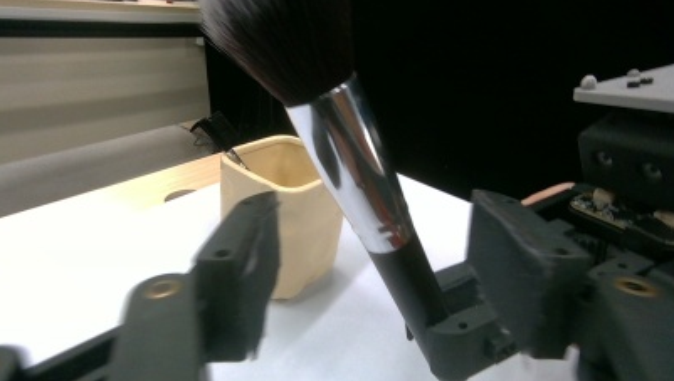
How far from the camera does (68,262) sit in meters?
0.302

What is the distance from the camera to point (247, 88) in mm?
1282

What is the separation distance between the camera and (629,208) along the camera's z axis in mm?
157

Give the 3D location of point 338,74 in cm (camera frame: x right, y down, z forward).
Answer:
(0.0, -2.6, 8.3)

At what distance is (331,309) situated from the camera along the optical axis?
0.986 ft

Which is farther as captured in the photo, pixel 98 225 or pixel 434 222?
pixel 434 222

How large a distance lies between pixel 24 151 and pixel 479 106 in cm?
143.2

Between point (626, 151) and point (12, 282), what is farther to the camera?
point (12, 282)

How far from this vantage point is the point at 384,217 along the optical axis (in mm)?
102

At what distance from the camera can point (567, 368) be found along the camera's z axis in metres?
0.283

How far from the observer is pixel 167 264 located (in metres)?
0.317

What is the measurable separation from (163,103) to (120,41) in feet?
0.973

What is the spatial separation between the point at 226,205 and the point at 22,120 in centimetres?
132.4

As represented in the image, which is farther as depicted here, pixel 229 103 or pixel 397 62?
pixel 229 103

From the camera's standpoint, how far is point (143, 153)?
1713 mm

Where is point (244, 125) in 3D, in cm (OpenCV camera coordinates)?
(-34.6, -24.6, 137.7)

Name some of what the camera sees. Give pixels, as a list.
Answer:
- dark bristles (276, 39)

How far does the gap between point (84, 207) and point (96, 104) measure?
1180mm
